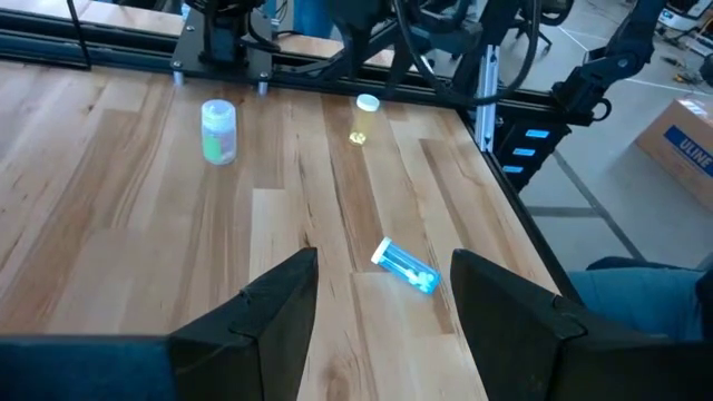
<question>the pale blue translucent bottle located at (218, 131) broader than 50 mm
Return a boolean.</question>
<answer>False</answer>
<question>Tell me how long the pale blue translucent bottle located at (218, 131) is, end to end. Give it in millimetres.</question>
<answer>About 66 mm</answer>
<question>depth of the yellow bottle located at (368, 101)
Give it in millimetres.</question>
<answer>About 424 mm</answer>
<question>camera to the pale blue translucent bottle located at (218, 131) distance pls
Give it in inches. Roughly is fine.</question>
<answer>About 14 in</answer>
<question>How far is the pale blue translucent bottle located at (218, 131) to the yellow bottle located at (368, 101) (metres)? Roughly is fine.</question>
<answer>About 0.17 m</answer>
